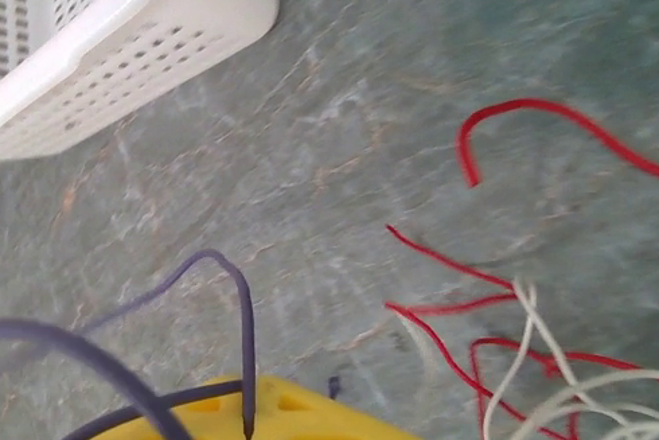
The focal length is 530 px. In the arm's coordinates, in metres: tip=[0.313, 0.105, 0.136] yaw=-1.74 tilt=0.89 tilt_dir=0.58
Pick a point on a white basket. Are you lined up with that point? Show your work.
White basket: at (38, 10)
Where the gripper would land if lowered vertically: (472, 342)
Offset right in the image ≈ -0.273 m
Offset up in the image ≈ 0.211 m
Image right, in the arm's axes = (cos(yaw), sin(yaw)) = (cos(-1.74), sin(-1.74)) = (-0.168, -0.986)
Image up, in the arm's axes = (-sin(yaw), cos(yaw)) = (0.986, -0.168)
Move = offset right × image right + offset up × image up = -0.273 × (-0.168, -0.986) + 0.211 × (0.986, -0.168) = (0.254, 0.234) m
Goal = tip + move = (0.313, 0.105) + (0.254, 0.234) = (0.567, 0.339) m
Distance to move = √(0.254² + 0.234²) = 0.345 m
Lined up (within 0.02 m)? 0.345 ≥ 0.02, so no
